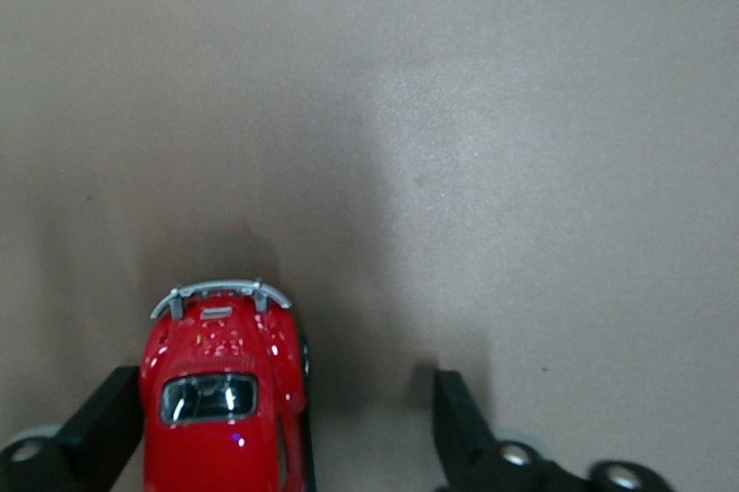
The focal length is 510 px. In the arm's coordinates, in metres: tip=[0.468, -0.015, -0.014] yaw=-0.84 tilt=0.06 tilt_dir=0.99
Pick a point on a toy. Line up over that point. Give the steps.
Toy: at (222, 409)
Where the gripper would land: (293, 384)
Error right in the image: about -0.013 m
Error up in the image: about 0.014 m, ignoring height (the point only appears below the landing spot because of the viewpoint)
Image right, in the arm's axes = (cos(yaw), sin(yaw)) = (cos(-0.84), sin(-0.84)) = (0.667, -0.745)
Image up, in the arm's axes = (-sin(yaw), cos(yaw)) = (0.745, 0.667)
Move = error right * image right + error up * image up = -0.013 * (0.667, -0.745) + 0.014 * (0.745, 0.667) = (0.002, 0.019) m
New position = tip + move = (0.468, -0.015) + (0.002, 0.019) = (0.470, 0.004) m
Distance to move = sqrt(0.002^2 + 0.019^2) = 0.019 m
Lined up before moving (within 0.02 m)? 0.019 < 0.02, so yes
